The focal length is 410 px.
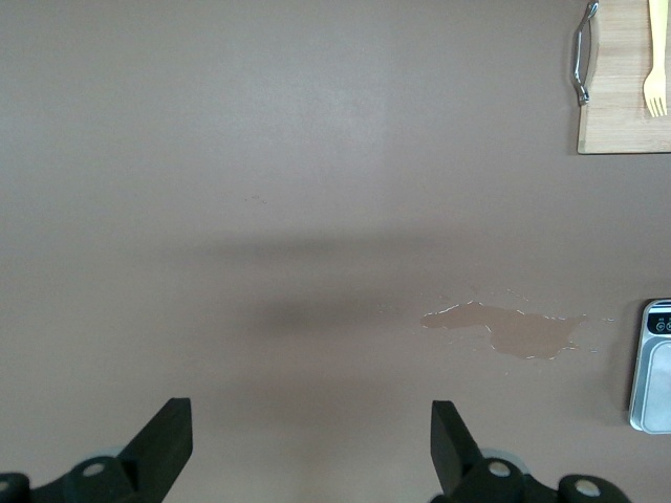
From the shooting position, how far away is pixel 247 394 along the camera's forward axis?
580 mm

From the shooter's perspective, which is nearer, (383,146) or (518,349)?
(383,146)

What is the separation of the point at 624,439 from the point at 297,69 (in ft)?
2.362

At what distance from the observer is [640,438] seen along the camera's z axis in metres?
0.623

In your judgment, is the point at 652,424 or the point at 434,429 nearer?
the point at 434,429

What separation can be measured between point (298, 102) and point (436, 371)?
0.412 metres

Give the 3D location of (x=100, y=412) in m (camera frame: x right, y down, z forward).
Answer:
(-0.342, 0.224, 0.576)

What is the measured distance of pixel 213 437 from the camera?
23.33 inches

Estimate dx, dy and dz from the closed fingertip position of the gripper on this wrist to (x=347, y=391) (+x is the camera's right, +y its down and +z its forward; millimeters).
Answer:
(23, 133, 421)

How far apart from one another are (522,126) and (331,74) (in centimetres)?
24.8

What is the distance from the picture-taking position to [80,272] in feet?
1.740

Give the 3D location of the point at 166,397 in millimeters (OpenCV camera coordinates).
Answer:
(-246, 202, 576)

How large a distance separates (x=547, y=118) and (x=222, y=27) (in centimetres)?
41.3

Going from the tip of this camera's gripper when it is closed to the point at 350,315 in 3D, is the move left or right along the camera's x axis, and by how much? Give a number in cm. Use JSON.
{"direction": "right", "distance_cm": 2.7}

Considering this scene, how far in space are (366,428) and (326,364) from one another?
4.73 inches

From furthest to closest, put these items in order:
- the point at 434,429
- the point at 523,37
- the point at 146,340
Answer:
the point at 146,340, the point at 523,37, the point at 434,429

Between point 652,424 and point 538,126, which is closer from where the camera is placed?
point 538,126

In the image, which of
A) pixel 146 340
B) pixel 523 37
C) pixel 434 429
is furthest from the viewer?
pixel 146 340

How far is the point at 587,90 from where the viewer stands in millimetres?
500

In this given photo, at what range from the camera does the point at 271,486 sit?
61.5 cm

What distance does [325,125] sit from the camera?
1.647ft

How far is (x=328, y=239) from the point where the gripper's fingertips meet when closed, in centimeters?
38.0

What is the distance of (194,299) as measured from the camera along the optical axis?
545mm

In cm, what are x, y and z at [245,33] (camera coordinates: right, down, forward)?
(-10.9, -26.3, 47.5)

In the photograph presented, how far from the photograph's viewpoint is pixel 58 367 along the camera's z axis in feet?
1.833

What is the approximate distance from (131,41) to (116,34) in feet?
0.057

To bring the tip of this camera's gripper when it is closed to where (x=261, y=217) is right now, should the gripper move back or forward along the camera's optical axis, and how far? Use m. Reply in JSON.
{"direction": "forward", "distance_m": 0.360}
